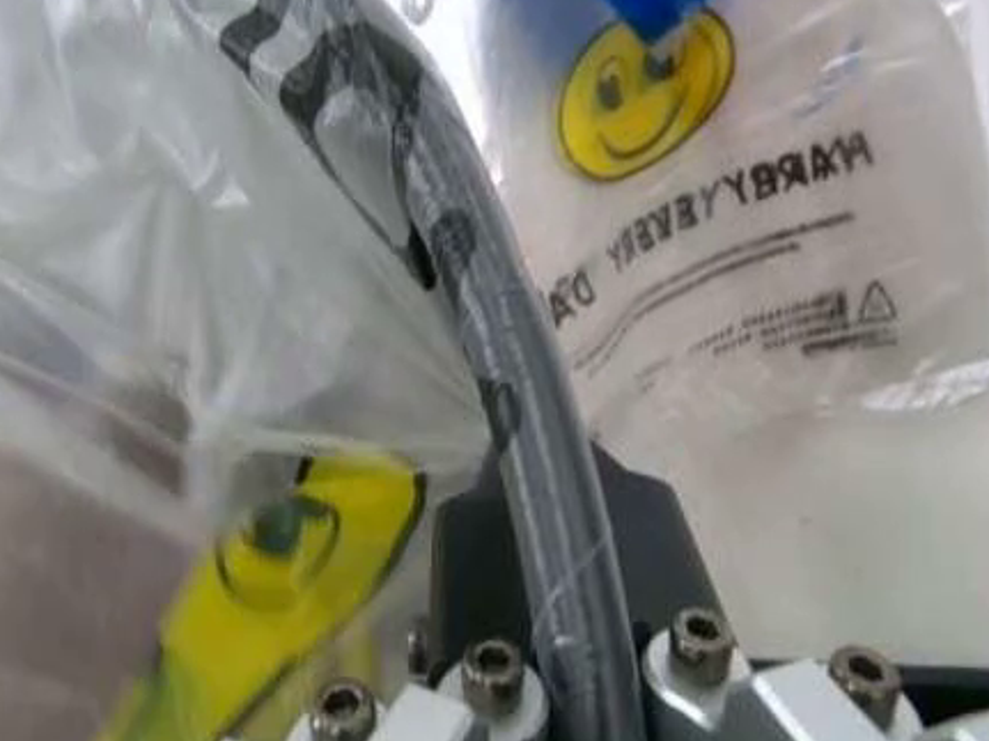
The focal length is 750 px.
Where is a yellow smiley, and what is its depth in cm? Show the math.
Pixel: (634, 102)
Edges: (597, 35), (687, 136)
Span in the image = sqrt((687 - 597)^2 + (136 - 35)^2) = 135 px
Real span ≈ 6.7 cm
Distance = focal length * real span / span in the image = 750 * 6.7 / 135 = 37.2 cm
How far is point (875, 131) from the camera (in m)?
0.356
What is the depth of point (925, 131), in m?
0.344
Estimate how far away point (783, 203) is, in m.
0.392
